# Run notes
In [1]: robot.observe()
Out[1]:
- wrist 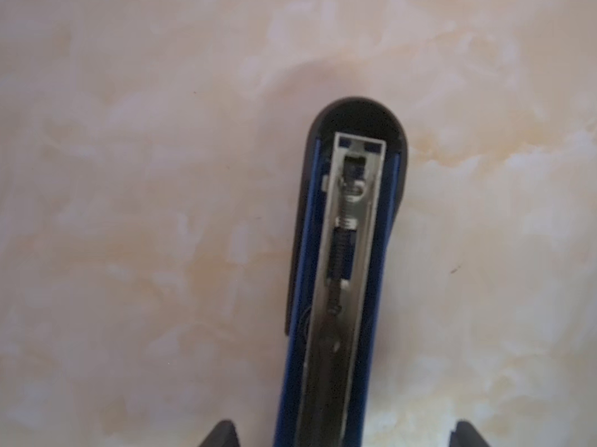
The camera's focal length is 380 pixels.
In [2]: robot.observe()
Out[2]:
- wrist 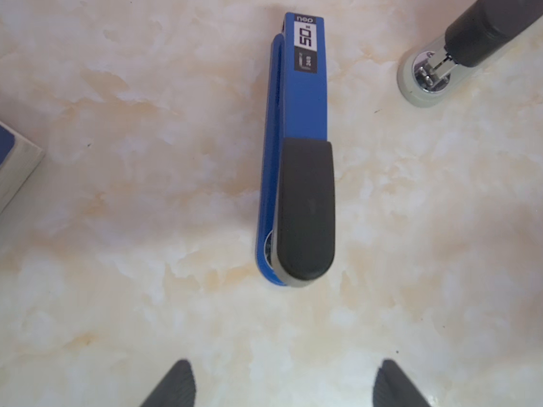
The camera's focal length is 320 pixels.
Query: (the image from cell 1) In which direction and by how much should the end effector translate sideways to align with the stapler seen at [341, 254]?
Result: Right: 1 mm
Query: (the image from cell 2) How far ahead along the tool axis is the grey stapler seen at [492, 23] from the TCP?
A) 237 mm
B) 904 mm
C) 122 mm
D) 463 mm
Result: C) 122 mm
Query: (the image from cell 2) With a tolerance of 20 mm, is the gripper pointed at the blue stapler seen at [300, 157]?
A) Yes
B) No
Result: B) No
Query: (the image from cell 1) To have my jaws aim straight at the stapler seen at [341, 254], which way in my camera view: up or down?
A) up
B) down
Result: A) up
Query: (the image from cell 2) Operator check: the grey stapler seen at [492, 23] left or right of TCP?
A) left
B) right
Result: B) right
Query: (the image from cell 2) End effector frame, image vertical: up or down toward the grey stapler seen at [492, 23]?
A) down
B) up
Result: B) up
